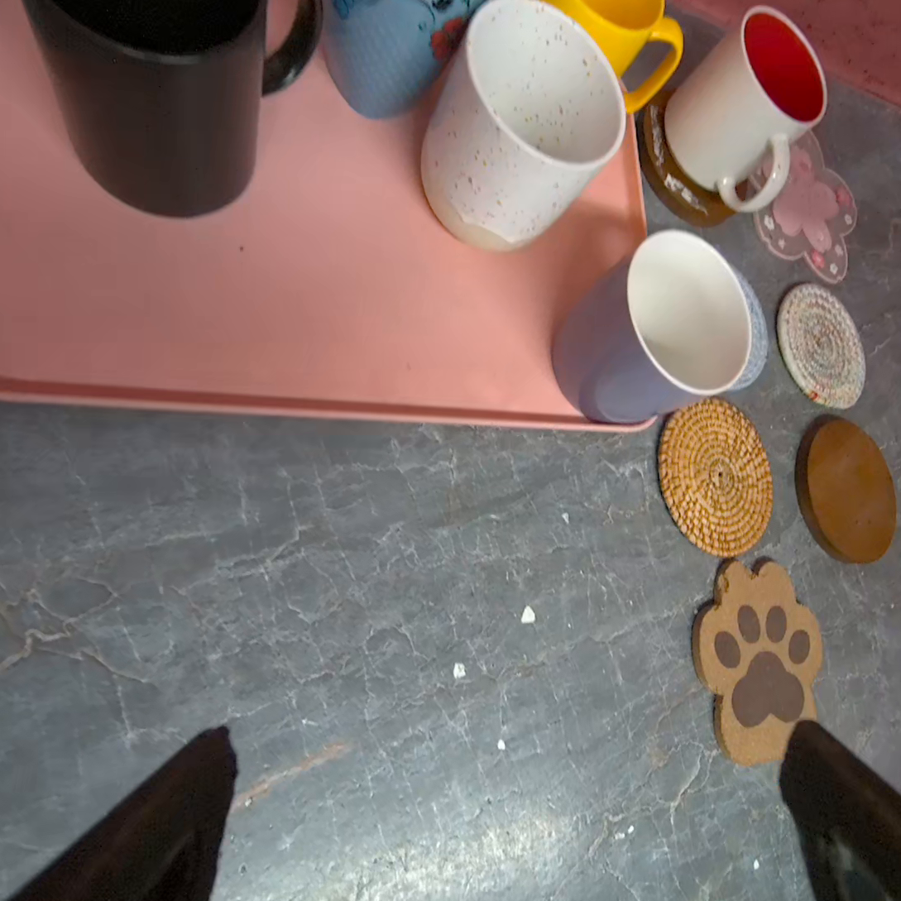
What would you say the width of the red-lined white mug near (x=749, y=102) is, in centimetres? 8.1
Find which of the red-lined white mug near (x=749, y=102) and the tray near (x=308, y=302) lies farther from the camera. red-lined white mug
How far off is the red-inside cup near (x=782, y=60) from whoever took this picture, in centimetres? 41.1
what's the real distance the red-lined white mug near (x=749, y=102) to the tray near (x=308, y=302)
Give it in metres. 0.311
